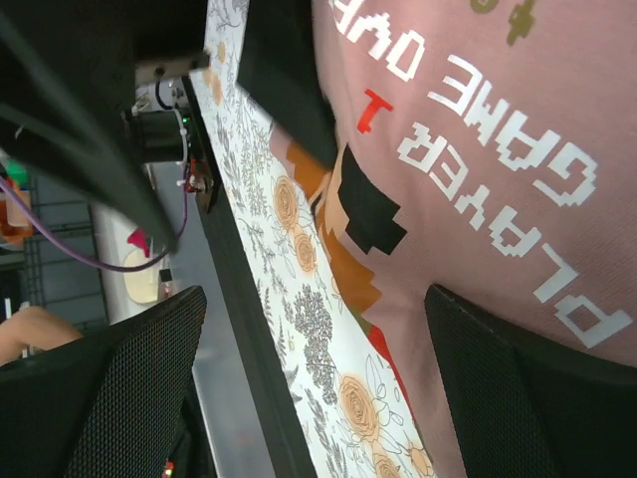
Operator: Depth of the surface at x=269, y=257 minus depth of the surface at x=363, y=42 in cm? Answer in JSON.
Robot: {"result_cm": 20.2}
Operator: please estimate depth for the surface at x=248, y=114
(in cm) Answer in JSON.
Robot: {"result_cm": 32.2}
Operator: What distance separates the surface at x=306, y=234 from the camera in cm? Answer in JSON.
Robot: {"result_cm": 26.6}
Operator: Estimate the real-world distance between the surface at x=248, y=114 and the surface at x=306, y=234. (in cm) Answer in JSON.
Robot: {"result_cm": 12.5}
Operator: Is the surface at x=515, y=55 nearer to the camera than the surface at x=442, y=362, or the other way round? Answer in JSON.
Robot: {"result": "surface at x=515, y=55"}
